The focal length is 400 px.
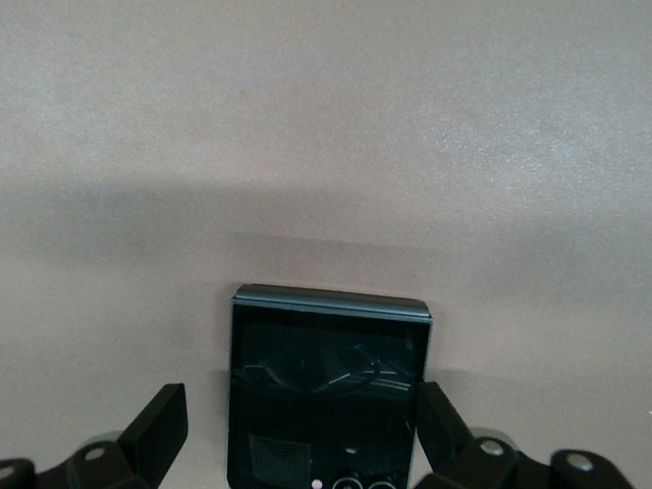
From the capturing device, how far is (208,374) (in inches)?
6.37

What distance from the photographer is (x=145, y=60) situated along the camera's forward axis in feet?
0.471

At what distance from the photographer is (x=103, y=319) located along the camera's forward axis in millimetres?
160

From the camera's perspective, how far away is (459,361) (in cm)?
15.5

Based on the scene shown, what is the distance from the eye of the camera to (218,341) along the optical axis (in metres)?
0.160

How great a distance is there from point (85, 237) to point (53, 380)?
6.5cm

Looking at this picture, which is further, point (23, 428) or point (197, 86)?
point (23, 428)

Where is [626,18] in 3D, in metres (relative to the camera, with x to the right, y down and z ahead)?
(0.101, -0.077, 0.133)

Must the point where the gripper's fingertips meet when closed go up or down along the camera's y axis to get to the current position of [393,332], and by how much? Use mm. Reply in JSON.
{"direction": "up", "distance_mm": 29}

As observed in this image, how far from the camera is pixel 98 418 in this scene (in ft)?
0.549

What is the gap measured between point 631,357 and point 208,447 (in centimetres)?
17.4

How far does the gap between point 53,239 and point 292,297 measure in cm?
10.0

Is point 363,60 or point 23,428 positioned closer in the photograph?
point 363,60

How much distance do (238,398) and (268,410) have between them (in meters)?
0.012

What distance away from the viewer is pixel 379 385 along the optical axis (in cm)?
14.5

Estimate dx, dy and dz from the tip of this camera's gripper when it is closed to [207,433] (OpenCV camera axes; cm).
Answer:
(-4.0, 2.0, 0.2)

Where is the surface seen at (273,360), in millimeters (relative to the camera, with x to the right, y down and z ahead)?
(-20, 42, 144)

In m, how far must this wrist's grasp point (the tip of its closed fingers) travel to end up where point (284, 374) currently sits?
0.023

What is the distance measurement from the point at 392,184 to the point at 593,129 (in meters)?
0.073

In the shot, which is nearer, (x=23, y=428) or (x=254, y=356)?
(x=254, y=356)

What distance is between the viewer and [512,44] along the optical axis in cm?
13.6

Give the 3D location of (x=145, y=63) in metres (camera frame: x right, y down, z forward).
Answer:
(-0.067, -0.067, 0.144)

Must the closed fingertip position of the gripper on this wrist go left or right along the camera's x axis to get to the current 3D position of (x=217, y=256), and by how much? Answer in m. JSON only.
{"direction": "left", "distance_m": 0.032}

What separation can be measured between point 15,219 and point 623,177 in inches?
9.15

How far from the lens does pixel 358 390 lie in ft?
0.477
